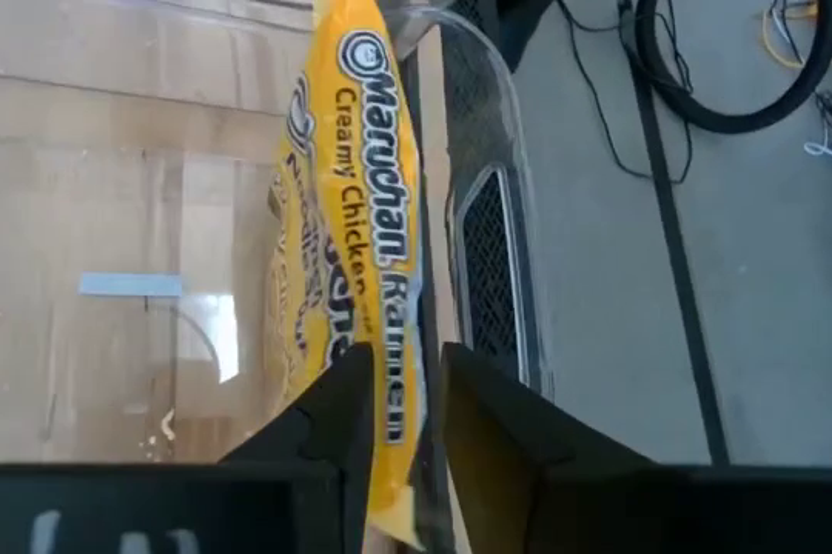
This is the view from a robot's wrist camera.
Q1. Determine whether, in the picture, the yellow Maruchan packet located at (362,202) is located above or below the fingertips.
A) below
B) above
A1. B)

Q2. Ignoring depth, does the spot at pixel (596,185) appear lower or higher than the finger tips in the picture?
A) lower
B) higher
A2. B)

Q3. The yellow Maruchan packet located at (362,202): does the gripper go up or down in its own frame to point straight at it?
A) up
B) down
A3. A)

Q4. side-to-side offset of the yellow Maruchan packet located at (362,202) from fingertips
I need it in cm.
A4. 1.1 cm to the left

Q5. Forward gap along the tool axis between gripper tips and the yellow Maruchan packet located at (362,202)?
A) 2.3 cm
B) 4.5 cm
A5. A)

